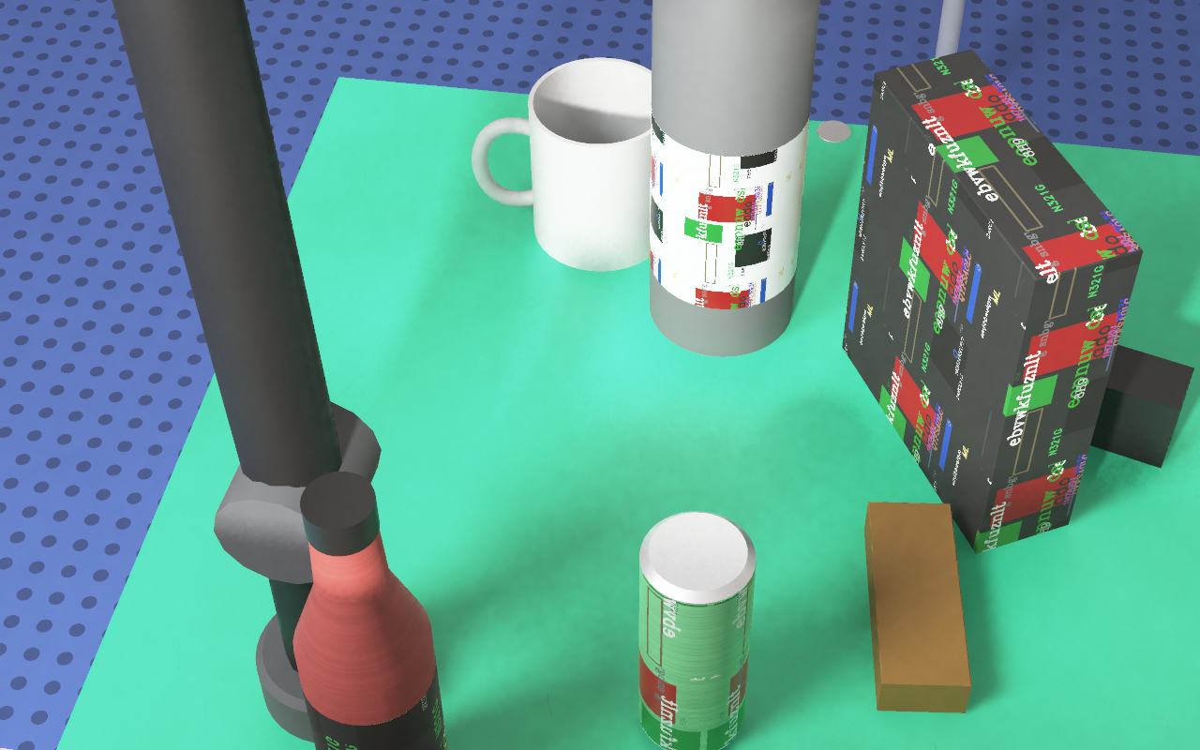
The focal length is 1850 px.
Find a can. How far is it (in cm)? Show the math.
Location: (695, 630)
Endpoints: (640, 630), (750, 631)
Apparent size = √((750 − 640)² + (631 − 630)²) = 110 px
Physical size ≈ 5.1 cm
Depth = focal length × physical size / apparent size = 1850 × 5.1 / 110 = 85.8 cm
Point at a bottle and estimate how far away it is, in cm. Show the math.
Location: (362, 631)
Endpoints: (298, 623), (422, 606)
Apparent size = √((422 − 298)² + (623 − 606)²) = 125 px
Physical size ≈ 5.3 cm
Depth = focal length × physical size / apparent size = 1850 × 5.3 / 125 = 78.4 cm
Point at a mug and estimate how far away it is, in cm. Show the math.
Location: (582, 178)
Endpoints: (560, 261), (562, 64)
Apparent size = √((562 − 560)² + (261 − 64)²) = 197 px
Physical size ≈ 12.2 cm
Depth = focal length × physical size / apparent size = 1850 × 12.2 / 197 = 114.6 cm
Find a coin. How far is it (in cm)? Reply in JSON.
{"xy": [833, 132], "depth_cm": 124.8}
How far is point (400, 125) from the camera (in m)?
1.262
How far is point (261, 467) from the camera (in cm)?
79.5
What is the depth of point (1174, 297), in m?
1.138
